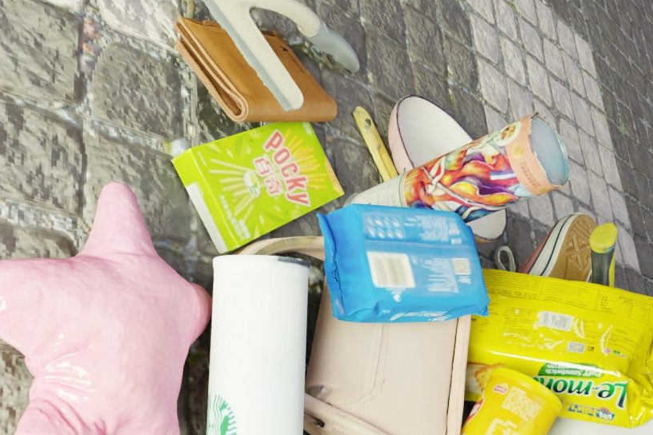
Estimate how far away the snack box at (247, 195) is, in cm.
63.5
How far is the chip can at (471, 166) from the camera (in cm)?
68.6
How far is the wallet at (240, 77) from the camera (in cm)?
64.4
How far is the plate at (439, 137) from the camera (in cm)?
84.0
